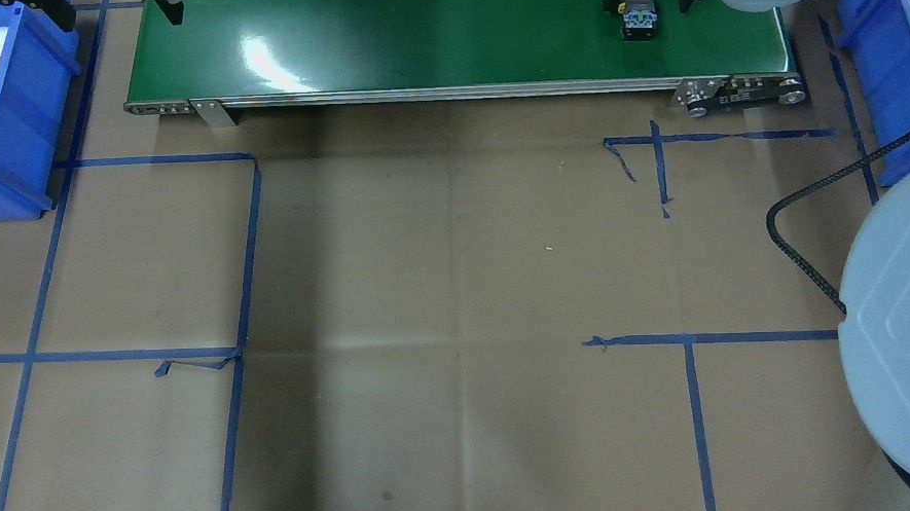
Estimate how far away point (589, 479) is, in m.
0.722
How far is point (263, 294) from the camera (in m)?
0.824
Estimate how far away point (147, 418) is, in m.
0.770
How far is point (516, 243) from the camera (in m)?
0.828
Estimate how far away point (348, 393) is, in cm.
77.3
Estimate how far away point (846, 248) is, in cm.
29.6
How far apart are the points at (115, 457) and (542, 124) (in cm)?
60.6
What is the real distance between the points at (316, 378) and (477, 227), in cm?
24.6
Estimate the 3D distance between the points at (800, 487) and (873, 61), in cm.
49.0
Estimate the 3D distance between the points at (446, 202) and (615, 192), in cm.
20.1
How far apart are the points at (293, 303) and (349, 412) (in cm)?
13.6
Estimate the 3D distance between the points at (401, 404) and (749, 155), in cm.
50.0
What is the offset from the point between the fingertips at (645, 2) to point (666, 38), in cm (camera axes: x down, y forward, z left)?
4.1, 1.1, -2.9
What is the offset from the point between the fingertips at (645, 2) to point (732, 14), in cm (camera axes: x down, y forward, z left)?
1.1, 1.7, -11.0
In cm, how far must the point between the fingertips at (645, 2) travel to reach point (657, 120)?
14.5
